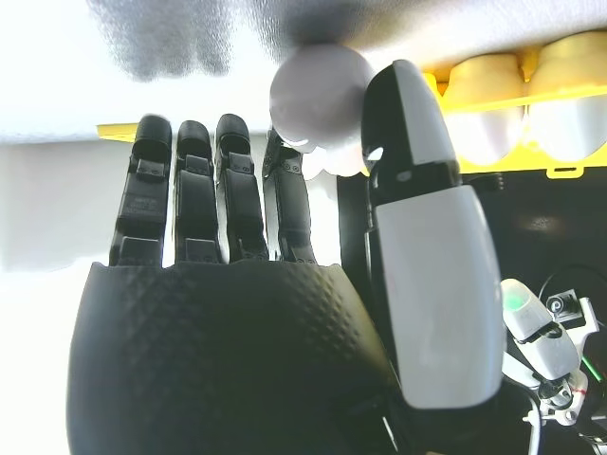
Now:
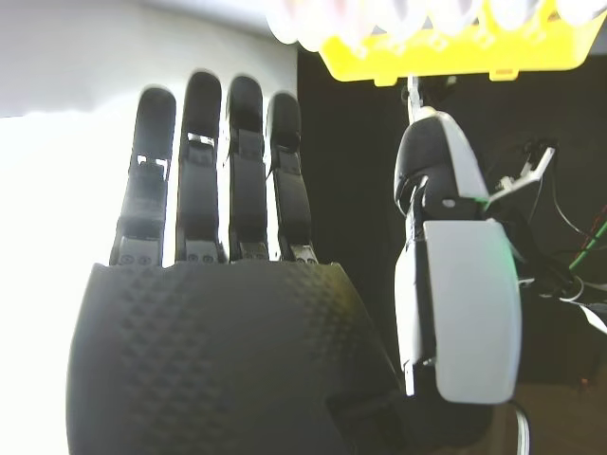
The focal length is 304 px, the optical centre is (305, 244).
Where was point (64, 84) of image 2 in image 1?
[107, 221]
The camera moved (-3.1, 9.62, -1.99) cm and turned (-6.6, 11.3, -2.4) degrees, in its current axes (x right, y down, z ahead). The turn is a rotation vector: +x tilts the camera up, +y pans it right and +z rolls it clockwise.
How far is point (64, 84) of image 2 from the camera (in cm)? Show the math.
In image 1: (107, 221)
Lens distortion: too large to triangulate
Estimated depth ≈ 30.4 cm
